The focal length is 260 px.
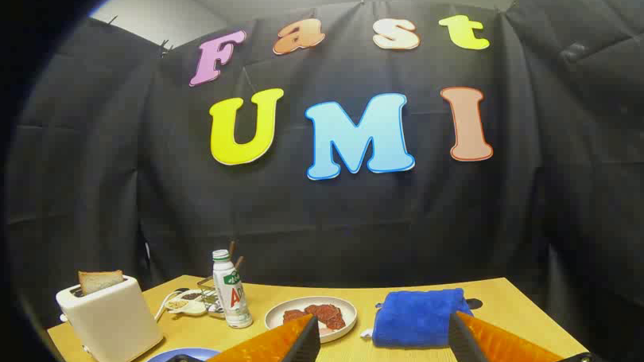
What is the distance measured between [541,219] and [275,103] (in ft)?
3.645

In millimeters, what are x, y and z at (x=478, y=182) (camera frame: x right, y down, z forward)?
(520, -7, 766)

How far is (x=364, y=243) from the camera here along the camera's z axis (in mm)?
832

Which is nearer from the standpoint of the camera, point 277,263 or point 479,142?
point 479,142

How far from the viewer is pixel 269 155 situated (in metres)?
0.929

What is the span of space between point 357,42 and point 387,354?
44.82 inches

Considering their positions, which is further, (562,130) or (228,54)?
(228,54)

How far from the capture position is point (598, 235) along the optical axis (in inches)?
16.63

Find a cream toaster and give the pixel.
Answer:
(109, 325)

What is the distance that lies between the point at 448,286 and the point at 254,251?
67.8cm

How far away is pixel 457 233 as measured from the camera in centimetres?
77.1

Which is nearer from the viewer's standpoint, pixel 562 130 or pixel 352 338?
pixel 352 338

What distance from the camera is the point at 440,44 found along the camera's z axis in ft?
2.727

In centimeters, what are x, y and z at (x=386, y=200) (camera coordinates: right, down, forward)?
(21.0, 7.0, 82.8)

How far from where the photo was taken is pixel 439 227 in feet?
2.578

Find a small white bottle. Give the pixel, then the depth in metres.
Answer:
(232, 289), 0.508 metres

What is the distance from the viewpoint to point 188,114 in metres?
1.032

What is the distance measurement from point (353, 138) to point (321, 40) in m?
0.530

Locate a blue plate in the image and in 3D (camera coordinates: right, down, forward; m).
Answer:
(193, 354), at (-0.259, 0.322, 0.318)

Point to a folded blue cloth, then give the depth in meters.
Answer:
(419,317), 0.381 meters

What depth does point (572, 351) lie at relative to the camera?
0.171 metres
